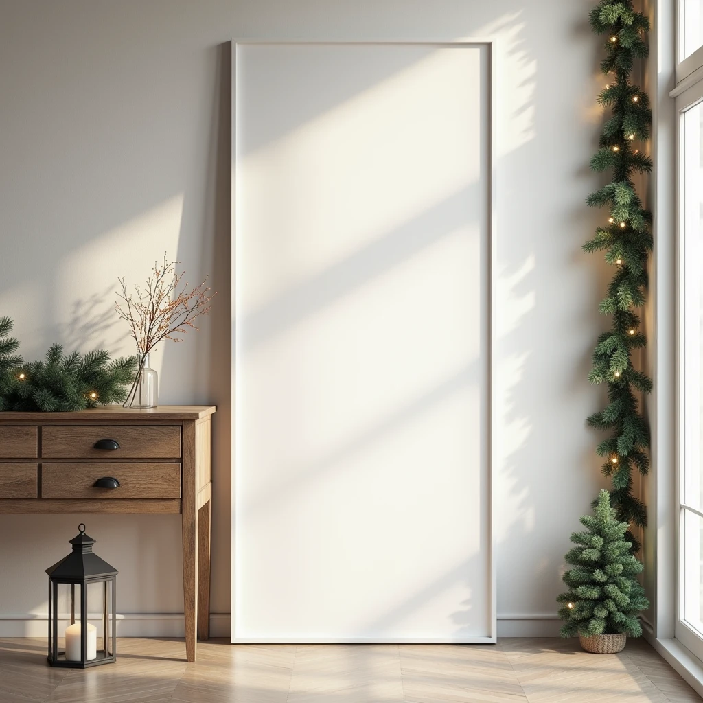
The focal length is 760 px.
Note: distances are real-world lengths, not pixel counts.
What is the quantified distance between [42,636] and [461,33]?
9.53 ft

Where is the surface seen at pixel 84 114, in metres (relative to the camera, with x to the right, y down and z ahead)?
(-1.06, -0.94, 3.03)

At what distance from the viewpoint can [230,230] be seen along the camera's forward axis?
9.98 feet

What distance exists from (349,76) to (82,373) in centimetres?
154

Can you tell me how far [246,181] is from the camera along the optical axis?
2975mm

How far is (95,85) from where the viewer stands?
9.93 ft

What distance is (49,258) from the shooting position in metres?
3.04

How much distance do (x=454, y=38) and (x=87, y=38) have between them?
1.45m

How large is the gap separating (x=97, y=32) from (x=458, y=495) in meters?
2.31

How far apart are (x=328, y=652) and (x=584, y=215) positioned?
76.8 inches

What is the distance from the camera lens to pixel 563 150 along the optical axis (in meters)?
3.03

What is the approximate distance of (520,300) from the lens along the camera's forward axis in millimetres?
3031

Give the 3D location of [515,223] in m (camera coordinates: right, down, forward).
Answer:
(0.65, -0.51, 3.03)

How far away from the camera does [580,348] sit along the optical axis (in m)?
3.03

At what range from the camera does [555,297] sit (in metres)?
3.03

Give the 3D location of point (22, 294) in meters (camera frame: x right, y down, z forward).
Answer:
(-1.31, -0.23, 3.04)

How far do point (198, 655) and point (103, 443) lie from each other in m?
0.86

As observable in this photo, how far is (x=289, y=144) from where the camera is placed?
2.98 meters
